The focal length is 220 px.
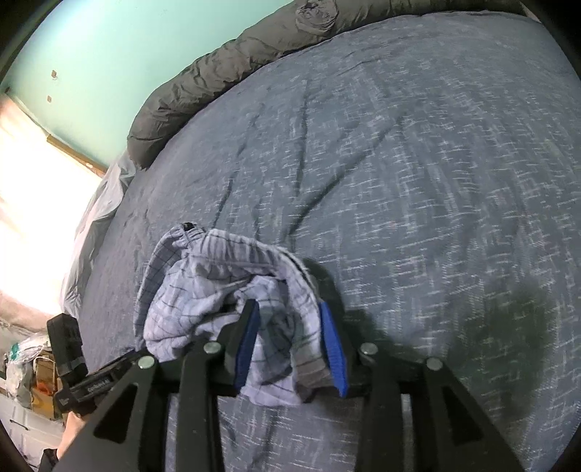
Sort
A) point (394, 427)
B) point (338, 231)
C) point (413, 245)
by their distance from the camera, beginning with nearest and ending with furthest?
1. point (394, 427)
2. point (413, 245)
3. point (338, 231)

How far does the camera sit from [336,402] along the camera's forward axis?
0.367ft

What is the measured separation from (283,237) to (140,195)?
731 mm

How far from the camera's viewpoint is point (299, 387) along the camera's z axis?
112 mm

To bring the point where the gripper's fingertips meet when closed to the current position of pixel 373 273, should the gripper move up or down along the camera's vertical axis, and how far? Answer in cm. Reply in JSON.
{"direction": "up", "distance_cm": 2.1}

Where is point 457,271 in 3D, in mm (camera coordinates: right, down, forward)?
(97, 13, 104)

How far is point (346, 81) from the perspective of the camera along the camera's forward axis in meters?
0.26

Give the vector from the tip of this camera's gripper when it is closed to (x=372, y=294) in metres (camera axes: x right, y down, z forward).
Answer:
(0.049, -0.008, 0.001)

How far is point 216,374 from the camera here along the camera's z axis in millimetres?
66

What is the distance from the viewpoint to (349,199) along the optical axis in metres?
0.17

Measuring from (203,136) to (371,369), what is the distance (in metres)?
0.59

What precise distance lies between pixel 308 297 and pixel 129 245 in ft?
1.80

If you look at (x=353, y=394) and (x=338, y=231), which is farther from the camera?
(x=338, y=231)

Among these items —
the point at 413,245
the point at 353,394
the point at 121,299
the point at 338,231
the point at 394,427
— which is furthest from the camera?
the point at 121,299

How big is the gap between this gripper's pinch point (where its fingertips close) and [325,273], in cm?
3.9

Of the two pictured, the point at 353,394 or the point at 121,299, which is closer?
the point at 353,394

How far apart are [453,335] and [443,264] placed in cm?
4.2

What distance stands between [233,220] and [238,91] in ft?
1.80

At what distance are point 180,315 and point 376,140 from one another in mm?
217

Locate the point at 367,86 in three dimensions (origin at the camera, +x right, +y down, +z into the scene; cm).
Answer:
(10.1, -21.4, 22.4)

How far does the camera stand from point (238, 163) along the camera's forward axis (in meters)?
0.30

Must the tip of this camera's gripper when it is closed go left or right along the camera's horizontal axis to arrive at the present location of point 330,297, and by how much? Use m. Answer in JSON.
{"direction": "right", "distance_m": 0.025}

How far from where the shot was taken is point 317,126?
23.5cm

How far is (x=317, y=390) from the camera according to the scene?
122mm

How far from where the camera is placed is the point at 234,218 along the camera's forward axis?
0.793 feet

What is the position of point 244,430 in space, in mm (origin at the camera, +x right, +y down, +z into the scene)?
(-36, 142, 130)

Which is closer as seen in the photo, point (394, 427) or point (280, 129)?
point (394, 427)
